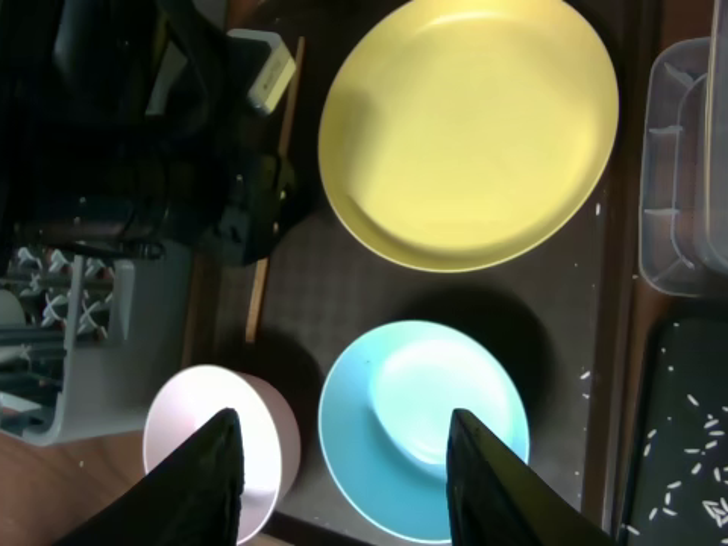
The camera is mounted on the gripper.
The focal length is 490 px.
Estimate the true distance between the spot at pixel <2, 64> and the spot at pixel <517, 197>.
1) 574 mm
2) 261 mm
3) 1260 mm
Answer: 2) 261 mm
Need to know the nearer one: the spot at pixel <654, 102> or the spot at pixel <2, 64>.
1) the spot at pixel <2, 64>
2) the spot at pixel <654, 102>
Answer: 1) the spot at pixel <2, 64>
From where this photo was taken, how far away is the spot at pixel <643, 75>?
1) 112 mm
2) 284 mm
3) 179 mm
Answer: 2) 284 mm
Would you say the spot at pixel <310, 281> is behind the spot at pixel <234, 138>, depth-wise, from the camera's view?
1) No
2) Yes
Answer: 2) Yes
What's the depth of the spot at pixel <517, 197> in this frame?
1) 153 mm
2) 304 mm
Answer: 2) 304 mm
